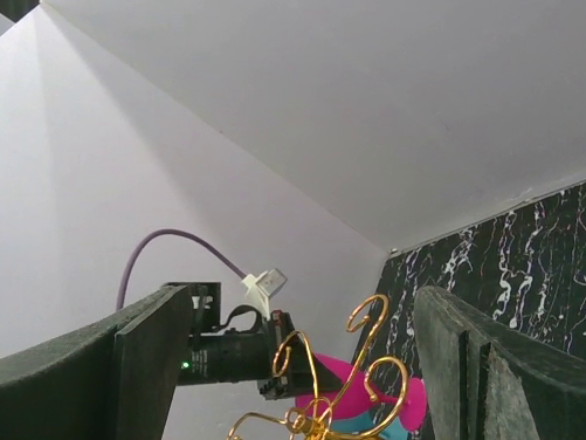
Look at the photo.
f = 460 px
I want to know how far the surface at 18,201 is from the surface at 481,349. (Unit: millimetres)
Around 922 mm.
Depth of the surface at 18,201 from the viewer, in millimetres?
Around 845 mm.
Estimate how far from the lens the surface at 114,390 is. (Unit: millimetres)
Around 94 mm.
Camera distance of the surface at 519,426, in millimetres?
Around 70 mm.
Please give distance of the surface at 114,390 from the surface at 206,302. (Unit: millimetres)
Around 439 mm.
